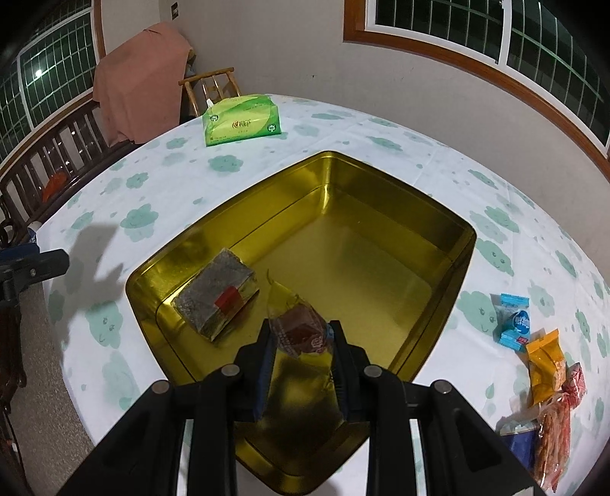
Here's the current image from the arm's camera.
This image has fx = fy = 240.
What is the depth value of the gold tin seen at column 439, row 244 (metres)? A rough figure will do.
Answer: Around 0.20 m.
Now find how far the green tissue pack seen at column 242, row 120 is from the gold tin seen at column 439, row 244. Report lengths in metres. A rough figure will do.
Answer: Around 0.35 m.
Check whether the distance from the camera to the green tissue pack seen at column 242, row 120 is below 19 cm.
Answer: No.
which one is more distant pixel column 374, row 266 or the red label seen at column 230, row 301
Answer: Pixel column 374, row 266.
